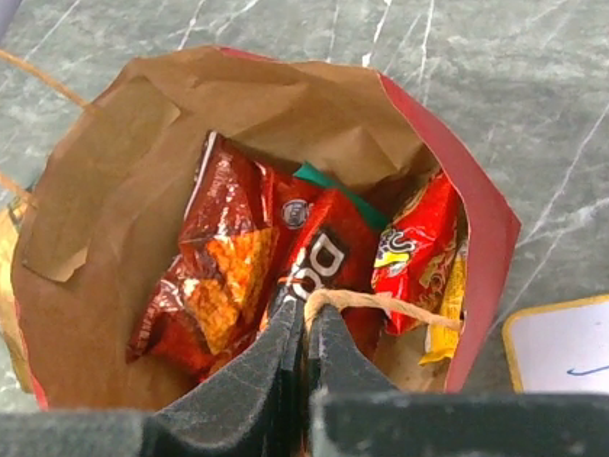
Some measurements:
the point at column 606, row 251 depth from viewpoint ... 17.3 inches.
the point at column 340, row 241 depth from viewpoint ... 15.9 inches.
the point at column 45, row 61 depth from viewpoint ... 28.6 inches.
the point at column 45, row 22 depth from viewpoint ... 29.4 inches.
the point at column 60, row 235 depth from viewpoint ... 14.3 inches.
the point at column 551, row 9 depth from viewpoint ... 20.4 inches.
